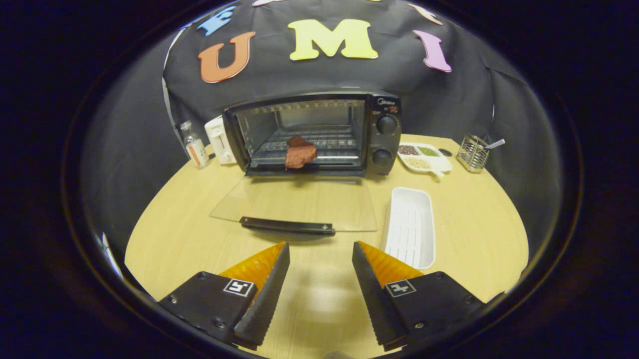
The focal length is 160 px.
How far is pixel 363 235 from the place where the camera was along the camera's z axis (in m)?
0.223

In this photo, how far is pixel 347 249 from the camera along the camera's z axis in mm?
206

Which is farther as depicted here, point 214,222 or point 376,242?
point 214,222

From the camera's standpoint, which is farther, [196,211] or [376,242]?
[196,211]

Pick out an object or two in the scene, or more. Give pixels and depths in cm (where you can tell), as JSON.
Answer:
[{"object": "small bottle", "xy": [194, 145], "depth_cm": 36.8}, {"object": "round wooden table", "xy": [174, 239]}, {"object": "empty white tray", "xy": [410, 227], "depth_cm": 21.5}, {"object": "black toaster oven", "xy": [379, 137], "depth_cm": 26.5}, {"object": "dark handle", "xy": [287, 226], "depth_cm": 19.8}, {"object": "white appliance", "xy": [218, 139], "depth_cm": 35.2}]

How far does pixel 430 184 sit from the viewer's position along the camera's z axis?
1.010 feet

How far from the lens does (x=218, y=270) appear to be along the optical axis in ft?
0.555

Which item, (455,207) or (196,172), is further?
(196,172)

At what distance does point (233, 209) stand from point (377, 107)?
1.105ft

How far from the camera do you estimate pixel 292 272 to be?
0.585ft

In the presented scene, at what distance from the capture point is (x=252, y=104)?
236mm

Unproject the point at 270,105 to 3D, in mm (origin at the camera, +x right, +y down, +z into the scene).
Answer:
(-93, -152, 239)

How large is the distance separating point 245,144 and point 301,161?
13.8 centimetres

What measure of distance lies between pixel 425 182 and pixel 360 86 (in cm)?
49.6

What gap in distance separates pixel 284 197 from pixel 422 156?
1.228ft

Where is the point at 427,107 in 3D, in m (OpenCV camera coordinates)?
(0.468, -0.382, 0.537)

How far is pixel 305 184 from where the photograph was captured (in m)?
0.339

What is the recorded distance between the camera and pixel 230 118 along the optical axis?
252mm
